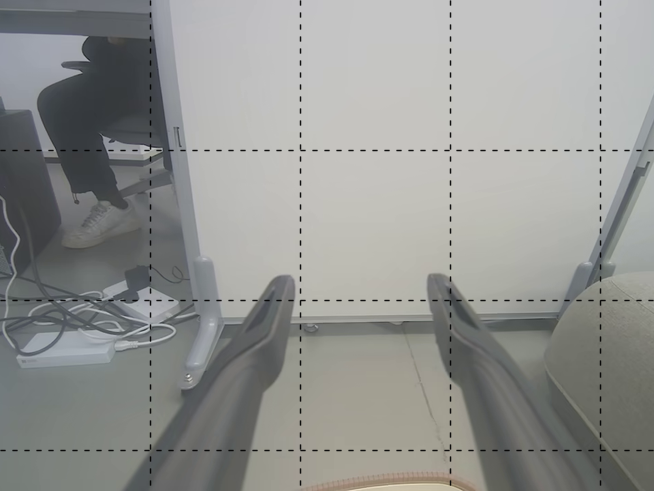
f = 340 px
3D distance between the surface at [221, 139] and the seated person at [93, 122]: 80.7 centimeters.
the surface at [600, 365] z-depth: 47.5 centimeters.
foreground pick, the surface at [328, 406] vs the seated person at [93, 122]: The surface at [328, 406].
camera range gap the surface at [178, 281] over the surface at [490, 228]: 36.3 centimeters.
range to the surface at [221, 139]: 59.6 centimeters.
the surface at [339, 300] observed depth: 78.1 centimeters.
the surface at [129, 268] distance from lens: 114.1 centimeters.
